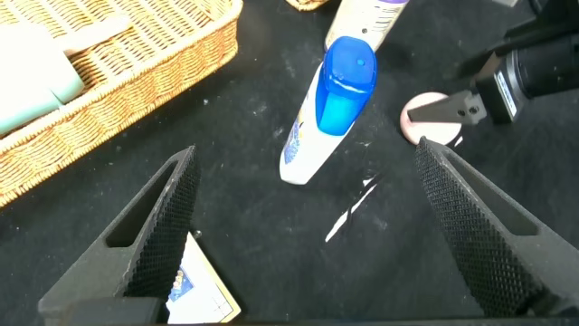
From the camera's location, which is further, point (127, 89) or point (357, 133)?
point (357, 133)

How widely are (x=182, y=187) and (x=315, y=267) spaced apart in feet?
0.719

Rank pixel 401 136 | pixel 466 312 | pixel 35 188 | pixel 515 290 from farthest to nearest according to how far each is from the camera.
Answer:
pixel 401 136, pixel 466 312, pixel 35 188, pixel 515 290

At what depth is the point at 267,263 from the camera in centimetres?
28.1

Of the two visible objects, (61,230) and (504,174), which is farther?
(504,174)

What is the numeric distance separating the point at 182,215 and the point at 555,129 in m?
0.528

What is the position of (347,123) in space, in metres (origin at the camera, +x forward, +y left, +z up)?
(0.187, -0.041, 0.024)

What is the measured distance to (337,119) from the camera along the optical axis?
183 mm

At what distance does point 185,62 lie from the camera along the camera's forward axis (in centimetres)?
29.8

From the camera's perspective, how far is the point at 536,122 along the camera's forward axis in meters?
0.411

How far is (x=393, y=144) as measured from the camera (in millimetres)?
356

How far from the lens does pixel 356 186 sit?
0.327 m

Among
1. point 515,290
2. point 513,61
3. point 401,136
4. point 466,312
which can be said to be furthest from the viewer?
point 401,136

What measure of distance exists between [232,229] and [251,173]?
61mm

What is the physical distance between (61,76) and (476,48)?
0.534m

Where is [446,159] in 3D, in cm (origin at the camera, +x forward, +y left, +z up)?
(10.1, -5.7, 0.1)

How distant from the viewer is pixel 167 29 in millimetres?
348

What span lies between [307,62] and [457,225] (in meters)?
0.320

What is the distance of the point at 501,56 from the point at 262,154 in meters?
0.240

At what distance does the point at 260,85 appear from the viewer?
350 mm

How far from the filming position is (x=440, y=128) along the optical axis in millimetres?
333

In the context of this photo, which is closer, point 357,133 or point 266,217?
point 266,217

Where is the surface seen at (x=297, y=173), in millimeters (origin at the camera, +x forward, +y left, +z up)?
(277, -13, -11)
